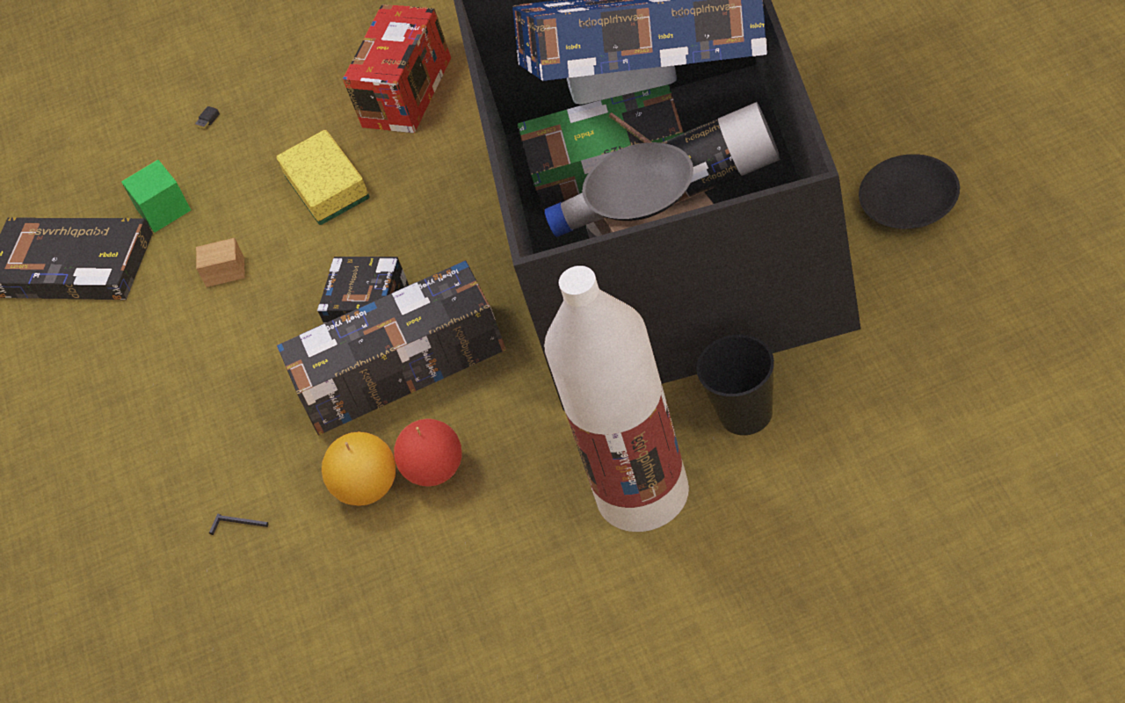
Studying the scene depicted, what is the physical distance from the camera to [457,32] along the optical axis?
7.700 feet

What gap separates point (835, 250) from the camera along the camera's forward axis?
1.865m

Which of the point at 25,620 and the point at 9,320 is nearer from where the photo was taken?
the point at 25,620

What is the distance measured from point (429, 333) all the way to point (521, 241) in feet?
0.449

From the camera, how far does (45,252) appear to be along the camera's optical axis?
87.41 inches

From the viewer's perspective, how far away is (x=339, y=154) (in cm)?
221.2

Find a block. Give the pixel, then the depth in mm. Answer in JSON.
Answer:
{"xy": [156, 195], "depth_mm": 2212}

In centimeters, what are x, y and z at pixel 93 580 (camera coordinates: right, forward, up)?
(-45.5, 196.0, -22.2)

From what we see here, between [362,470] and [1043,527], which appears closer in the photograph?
[1043,527]

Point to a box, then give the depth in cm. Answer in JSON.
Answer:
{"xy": [591, 139], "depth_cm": 206.4}

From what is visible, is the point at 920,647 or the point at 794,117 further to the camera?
the point at 794,117

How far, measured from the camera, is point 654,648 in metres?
1.786

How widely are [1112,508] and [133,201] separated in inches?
43.83

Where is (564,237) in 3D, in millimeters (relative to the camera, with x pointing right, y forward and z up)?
(2, 2109, 119)

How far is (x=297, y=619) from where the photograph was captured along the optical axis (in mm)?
1883

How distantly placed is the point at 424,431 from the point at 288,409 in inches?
7.74

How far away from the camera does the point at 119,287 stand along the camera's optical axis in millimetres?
2171

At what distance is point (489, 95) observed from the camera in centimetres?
210.6

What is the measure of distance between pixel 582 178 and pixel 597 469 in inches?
15.87
